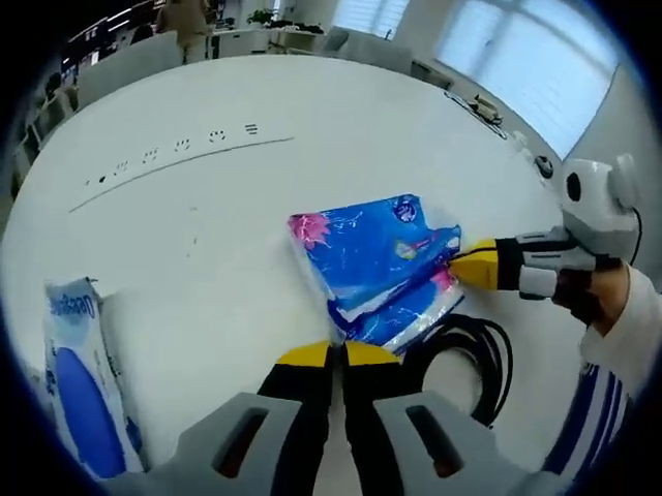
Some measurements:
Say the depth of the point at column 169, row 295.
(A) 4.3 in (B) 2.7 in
(A) 4.3 in

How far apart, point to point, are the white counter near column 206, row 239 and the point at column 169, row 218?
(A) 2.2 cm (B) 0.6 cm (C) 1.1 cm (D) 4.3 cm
(D) 4.3 cm

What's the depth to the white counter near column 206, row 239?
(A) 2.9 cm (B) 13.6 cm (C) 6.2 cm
(B) 13.6 cm

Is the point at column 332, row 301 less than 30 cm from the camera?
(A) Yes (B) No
(A) Yes

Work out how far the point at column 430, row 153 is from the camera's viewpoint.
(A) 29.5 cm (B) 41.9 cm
(A) 29.5 cm

